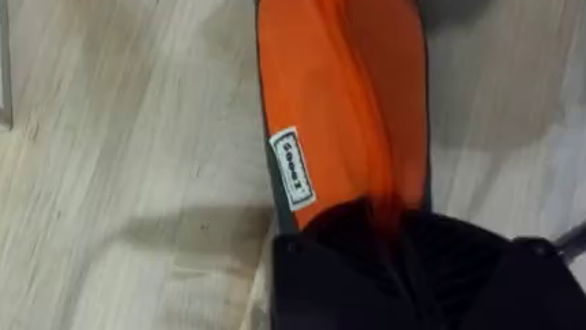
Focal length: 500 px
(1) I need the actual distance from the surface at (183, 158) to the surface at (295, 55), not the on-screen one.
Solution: Straight line: 4.2 inches.
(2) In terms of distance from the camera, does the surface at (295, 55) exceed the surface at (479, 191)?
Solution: no
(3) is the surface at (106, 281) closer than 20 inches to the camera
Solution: yes
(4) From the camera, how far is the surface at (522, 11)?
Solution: Close to 11.9 inches.
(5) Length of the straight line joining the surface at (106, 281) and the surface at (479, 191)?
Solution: The distance is about 8.4 inches.
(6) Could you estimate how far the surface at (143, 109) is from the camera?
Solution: About 11.3 inches.
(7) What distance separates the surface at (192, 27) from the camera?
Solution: Approximately 11.7 inches.
